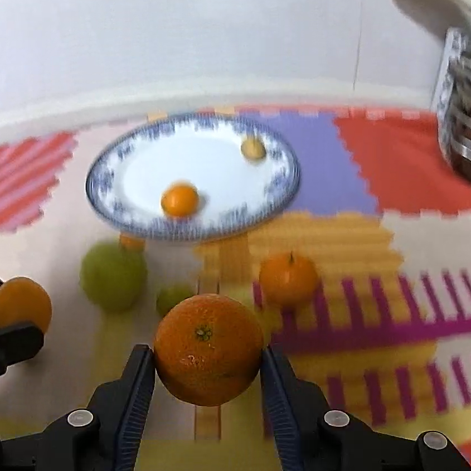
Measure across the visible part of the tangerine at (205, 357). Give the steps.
Actual size: about 4.1 cm
Opposite edges: (195, 405), (219, 295)
Size in the image = sqrt((219 - 195)^2 + (405 - 295)^2) = 113 px
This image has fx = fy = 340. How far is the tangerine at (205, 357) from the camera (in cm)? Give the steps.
Depth = focal length * actual size / size in the image = 340 * 4.1 / 113 = 12.3 cm
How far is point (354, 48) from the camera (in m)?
0.352
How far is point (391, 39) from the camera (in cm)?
33.1
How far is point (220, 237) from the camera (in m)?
0.291
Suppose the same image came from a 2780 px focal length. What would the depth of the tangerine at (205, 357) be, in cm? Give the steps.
Depth = focal length * actual size / size in the image = 2780 * 4.1 / 113 = 100.9 cm
